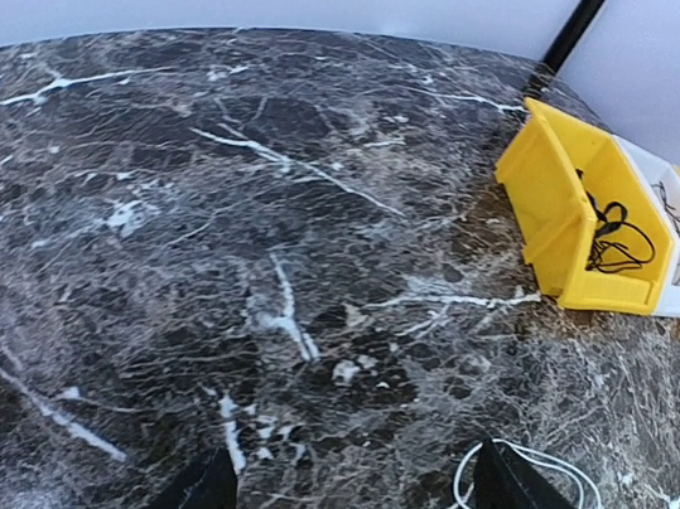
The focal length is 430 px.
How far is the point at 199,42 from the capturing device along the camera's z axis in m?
0.373

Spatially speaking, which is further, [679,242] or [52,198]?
[679,242]

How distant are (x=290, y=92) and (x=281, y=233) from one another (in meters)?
0.159

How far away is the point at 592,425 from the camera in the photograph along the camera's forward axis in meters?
0.254

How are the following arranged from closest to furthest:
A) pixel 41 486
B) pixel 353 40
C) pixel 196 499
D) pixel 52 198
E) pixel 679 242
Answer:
pixel 196 499 < pixel 41 486 < pixel 52 198 < pixel 679 242 < pixel 353 40

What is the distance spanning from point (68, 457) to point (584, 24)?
0.912 metres

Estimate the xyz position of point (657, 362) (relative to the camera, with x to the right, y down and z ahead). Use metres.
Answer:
(0.288, 0.101, 0.312)

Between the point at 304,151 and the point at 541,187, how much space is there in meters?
0.192

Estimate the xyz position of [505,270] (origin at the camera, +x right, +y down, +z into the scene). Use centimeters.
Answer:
(12.6, 1.3, 31.4)

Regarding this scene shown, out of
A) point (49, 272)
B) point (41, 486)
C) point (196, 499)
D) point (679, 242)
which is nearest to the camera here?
point (196, 499)

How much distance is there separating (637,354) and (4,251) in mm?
475

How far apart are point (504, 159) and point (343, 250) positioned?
7.64 inches

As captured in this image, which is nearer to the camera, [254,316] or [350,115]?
[254,316]

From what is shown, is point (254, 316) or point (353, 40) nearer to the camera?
point (254, 316)

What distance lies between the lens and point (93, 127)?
0.273 m

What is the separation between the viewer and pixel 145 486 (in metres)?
0.164

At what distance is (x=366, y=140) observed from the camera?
1.159ft

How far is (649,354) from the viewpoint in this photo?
1.026ft

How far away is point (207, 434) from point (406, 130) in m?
0.303

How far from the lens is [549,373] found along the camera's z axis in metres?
0.269

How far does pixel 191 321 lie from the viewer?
0.716ft

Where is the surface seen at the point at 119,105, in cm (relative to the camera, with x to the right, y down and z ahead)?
(-17.2, -11.5, 29.3)

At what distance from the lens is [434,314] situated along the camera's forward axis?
0.270 metres
